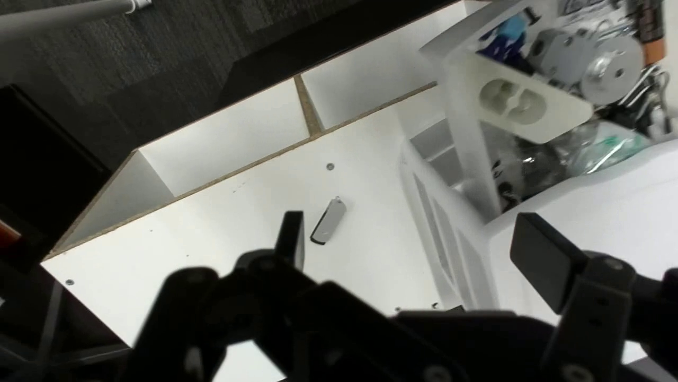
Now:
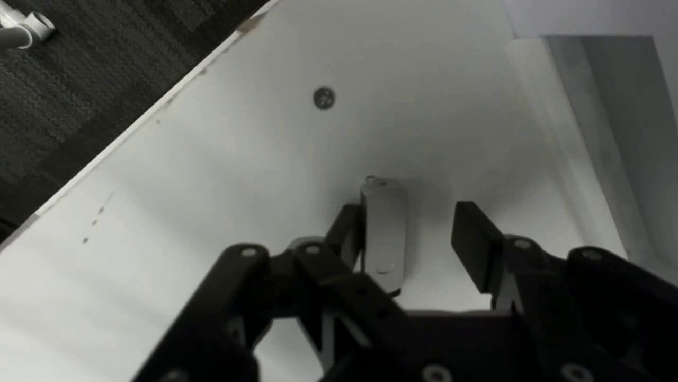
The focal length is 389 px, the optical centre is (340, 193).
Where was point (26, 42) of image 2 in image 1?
[130, 9]
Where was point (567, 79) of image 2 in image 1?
[417, 183]
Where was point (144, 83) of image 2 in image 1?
[203, 59]
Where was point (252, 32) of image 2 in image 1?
[312, 141]
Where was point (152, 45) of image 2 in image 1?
[219, 34]
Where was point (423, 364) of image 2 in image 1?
on the gripper
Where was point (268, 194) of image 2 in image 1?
[300, 192]
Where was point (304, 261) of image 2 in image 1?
on the gripper
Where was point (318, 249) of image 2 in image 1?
on the gripper
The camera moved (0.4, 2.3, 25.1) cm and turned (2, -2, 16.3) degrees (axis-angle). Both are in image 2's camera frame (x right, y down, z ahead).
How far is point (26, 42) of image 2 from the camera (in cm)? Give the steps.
Match in image 1: (130, 9)
Lens distortion: small
With the camera's turn undone = (130, 9) rotated by (-2, 2, -16.3) degrees = (110, 90)
Shift in x = 110 − 26 = 84 px
Pixels from centre = 110 − 340 = -230 px
Depth = (focal length × move right − pixels from centre × move ahead) / shift = (389 × 0.4 − (-230) × 25.1) / 84 = (155.6 − (-5773)) / 84 = 5928.6 / 84 = 70.6 cm
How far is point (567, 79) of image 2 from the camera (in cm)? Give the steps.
Match in image 1: (417, 183)
Lens distortion: small
With the camera's turn undone = (417, 183) rotated by (-2, 2, -16.3) degrees = (427, 173)
Shift in x = 427 − 567 = -140 px
Pixels from centre = 427 − 340 = 87 px
Depth = (focal length × move right − pixels from centre × move ahead) / shift = (389 × 0.4 − 87 × 25.1) / (-140) = (155.6 − 2183.7) / (-140) = -2028.1 / (-140) = 14.5 cm
